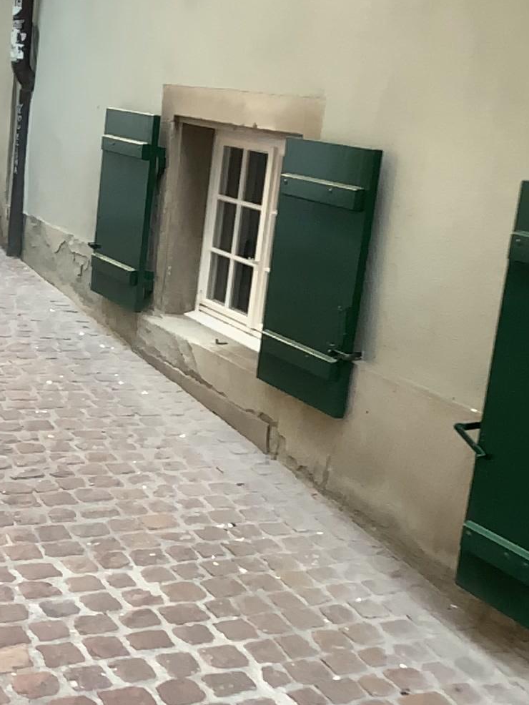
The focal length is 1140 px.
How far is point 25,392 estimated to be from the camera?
4246mm

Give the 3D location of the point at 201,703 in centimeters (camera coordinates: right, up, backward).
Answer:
(-13, -74, -240)

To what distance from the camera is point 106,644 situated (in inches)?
101

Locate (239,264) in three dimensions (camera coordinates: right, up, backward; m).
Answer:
(-0.10, 0.36, -4.65)

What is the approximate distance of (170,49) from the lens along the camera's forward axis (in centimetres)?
490

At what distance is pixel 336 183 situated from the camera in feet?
11.5

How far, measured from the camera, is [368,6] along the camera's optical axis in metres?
3.53

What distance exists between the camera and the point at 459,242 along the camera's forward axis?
3118mm

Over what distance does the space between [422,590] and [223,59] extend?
2.32m

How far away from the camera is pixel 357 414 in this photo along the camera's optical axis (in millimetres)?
3515

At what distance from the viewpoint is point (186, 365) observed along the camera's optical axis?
4565 millimetres

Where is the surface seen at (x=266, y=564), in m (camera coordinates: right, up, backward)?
(0.01, -0.58, -3.12)

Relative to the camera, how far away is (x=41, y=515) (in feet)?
10.5
